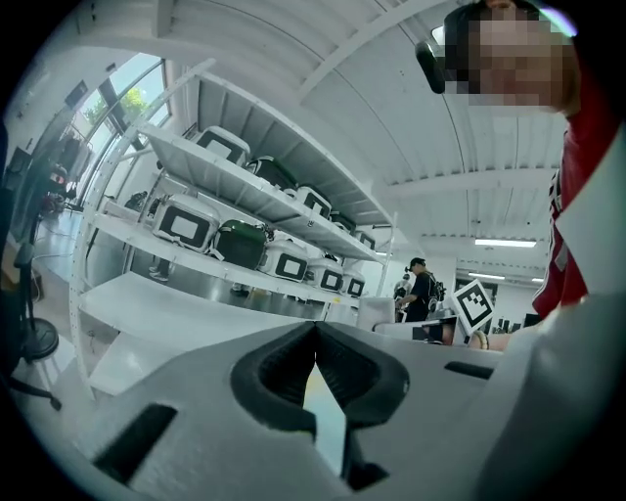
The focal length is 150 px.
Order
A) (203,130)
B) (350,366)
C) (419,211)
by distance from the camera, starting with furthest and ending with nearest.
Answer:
(419,211) → (203,130) → (350,366)

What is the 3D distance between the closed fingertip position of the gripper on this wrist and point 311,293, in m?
0.745

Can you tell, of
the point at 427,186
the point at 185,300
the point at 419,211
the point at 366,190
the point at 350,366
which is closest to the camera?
the point at 350,366

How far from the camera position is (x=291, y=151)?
918mm

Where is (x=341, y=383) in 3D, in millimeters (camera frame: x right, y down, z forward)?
(18, 83, 71)

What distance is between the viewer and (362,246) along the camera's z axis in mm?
1090

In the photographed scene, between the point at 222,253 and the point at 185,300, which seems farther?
the point at 185,300

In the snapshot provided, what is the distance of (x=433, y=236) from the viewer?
3.221m

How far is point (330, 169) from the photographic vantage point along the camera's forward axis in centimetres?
99.9

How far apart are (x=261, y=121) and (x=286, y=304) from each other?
3612mm

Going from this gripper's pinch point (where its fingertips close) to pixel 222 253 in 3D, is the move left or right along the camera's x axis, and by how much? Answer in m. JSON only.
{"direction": "left", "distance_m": 0.485}

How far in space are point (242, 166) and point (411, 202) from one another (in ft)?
9.581

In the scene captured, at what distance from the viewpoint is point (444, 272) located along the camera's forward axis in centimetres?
356.9

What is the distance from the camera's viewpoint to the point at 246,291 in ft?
9.391

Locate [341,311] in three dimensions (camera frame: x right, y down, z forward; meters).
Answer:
(0.363, 0.777, 1.716)

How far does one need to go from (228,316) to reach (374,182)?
96.01 inches

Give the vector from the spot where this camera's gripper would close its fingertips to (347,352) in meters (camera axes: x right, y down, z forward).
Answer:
(0.012, 0.005, -0.039)

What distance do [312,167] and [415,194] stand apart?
1938 mm

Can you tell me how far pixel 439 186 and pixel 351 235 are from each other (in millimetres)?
1732

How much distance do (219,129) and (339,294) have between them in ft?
4.525

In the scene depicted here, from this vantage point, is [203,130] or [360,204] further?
[360,204]

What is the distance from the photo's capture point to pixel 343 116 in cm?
139.6

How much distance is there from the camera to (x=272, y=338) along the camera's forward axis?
0.078 meters

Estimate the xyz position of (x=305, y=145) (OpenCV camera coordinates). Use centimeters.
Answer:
(-4.4, -66.8, 83.2)

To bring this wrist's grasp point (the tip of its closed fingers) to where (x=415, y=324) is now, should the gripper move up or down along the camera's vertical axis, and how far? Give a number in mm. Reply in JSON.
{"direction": "down", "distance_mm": 54}

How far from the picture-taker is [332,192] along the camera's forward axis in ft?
4.228

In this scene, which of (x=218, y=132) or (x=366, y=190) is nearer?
(x=218, y=132)
